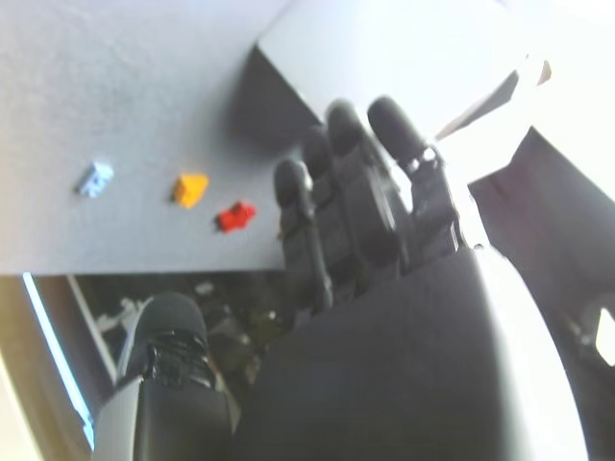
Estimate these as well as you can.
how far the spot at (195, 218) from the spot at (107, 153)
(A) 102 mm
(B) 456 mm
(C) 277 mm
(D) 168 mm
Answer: (D)
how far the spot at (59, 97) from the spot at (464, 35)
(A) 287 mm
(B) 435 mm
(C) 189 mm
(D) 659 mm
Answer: (A)
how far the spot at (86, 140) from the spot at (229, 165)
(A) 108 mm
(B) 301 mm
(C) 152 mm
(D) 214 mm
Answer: (C)
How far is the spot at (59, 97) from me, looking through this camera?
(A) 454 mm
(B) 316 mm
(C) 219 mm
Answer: (C)
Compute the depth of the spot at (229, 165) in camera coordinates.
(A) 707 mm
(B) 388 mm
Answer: (B)
